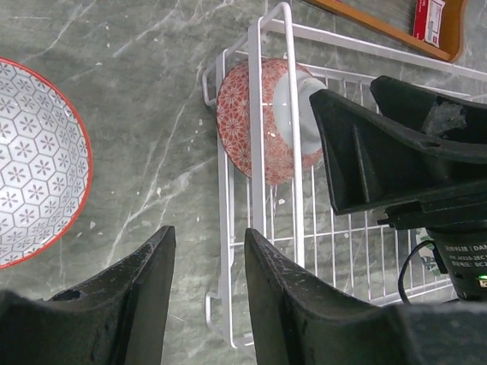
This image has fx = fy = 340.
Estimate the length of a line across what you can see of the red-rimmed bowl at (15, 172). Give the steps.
Physical span ≈ 11.0 cm
Endpoints: (15, 63), (15, 263)
Span in the image = 263 − 63 = 200 px
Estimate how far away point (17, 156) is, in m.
0.222
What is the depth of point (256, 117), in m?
0.243
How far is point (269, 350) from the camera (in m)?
0.091
